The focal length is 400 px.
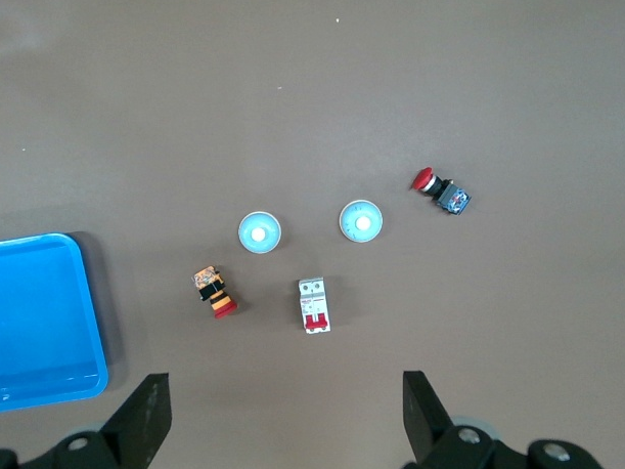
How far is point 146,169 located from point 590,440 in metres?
0.827

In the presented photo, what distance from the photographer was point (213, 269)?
59.8 centimetres

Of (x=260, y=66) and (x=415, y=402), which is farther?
(x=260, y=66)

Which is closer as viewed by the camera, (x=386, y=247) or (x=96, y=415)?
(x=386, y=247)

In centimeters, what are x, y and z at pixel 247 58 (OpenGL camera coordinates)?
(-9.7, 25.9, -58.3)

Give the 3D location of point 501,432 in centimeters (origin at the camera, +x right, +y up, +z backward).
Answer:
(30.7, -32.2, -63.6)

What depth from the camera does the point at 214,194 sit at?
607 mm

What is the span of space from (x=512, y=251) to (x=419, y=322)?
179mm

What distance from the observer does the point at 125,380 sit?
640 mm

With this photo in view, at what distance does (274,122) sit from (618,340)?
63.2 cm

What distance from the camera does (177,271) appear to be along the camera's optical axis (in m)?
0.620

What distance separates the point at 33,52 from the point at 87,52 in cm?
8.2

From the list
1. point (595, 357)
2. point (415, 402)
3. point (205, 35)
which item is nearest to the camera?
point (415, 402)

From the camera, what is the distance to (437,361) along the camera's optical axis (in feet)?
2.053

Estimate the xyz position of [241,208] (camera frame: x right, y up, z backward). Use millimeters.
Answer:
(-108, 40, -608)

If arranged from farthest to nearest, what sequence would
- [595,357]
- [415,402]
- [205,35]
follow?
[595,357]
[205,35]
[415,402]

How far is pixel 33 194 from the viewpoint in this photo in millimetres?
610

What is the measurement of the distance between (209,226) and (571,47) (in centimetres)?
59.6

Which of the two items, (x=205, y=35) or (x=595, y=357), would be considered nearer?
(x=205, y=35)

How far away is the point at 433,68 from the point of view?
57.7 cm

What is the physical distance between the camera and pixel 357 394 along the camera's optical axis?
635 millimetres

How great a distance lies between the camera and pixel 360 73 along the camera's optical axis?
581mm

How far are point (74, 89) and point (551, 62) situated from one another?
71.0 centimetres
